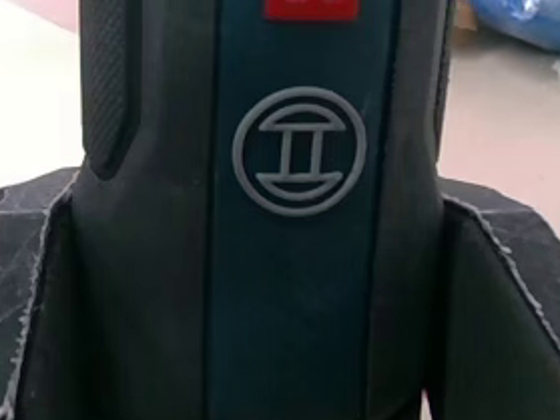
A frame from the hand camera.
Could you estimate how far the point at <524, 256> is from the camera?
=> around 0.074 meters
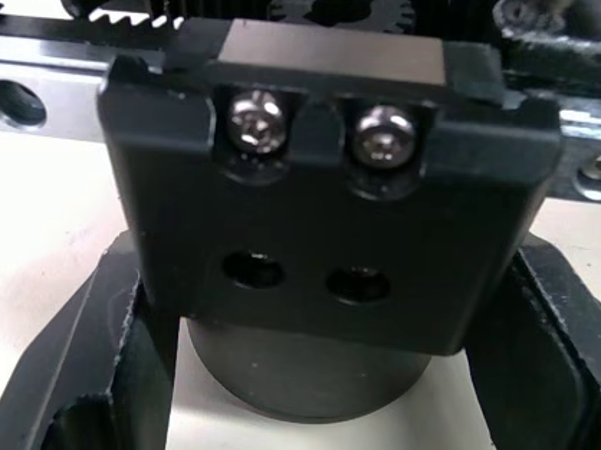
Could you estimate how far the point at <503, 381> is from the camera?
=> around 0.073 meters
